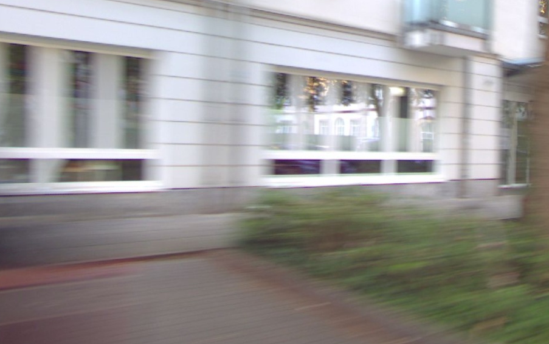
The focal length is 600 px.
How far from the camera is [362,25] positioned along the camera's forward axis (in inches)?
434

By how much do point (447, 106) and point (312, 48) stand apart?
3721 millimetres

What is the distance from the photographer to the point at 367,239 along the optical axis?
21.0 ft

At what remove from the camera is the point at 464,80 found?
41.9ft

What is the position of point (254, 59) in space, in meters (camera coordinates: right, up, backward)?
(-0.31, 1.75, -9.91)

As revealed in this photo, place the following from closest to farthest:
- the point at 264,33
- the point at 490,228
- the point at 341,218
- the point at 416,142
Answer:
1. the point at 490,228
2. the point at 341,218
3. the point at 264,33
4. the point at 416,142

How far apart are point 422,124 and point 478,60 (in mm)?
2100

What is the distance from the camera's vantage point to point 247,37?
984 centimetres

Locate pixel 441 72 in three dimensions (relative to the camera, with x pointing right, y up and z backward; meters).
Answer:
(3.51, 2.00, -12.34)

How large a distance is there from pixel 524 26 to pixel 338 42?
5883mm

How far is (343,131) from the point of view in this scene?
11296mm

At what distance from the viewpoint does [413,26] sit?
11.4 m

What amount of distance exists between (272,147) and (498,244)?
5087 mm

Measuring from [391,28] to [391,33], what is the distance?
0.15 m

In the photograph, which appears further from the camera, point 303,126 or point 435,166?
point 435,166

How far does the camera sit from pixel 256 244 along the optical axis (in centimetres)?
676

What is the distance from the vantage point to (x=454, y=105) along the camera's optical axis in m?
12.6

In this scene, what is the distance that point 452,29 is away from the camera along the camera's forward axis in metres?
11.2

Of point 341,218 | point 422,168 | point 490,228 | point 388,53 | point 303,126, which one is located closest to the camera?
point 490,228

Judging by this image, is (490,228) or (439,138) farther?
(439,138)

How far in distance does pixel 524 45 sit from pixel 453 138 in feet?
11.1

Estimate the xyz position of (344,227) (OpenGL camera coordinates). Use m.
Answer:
(0.72, -0.55, -6.18)
